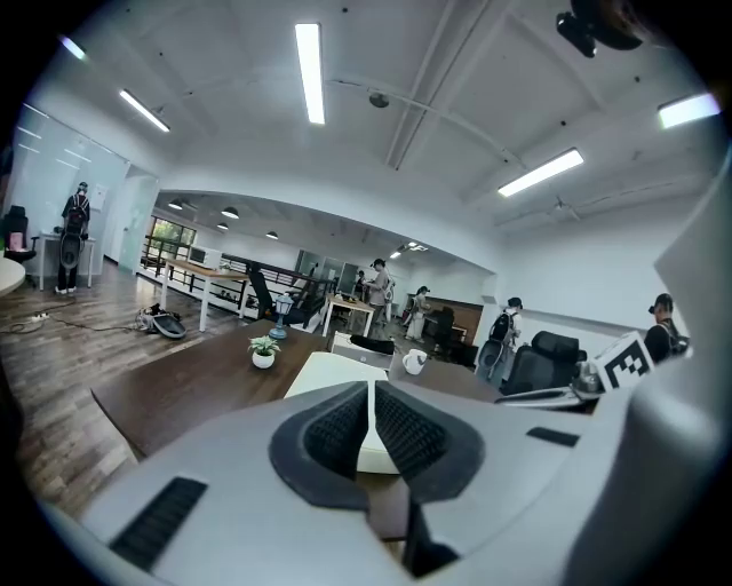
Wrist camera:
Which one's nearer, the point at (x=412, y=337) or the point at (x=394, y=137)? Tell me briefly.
Looks like the point at (x=394, y=137).

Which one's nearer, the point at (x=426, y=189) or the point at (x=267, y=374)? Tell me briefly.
Looks like the point at (x=267, y=374).

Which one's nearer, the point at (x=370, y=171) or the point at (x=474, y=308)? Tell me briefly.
Looks like the point at (x=370, y=171).

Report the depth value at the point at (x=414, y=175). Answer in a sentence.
It's roughly 2.85 metres from the lens.

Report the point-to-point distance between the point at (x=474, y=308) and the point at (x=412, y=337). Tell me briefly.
~1.71 metres

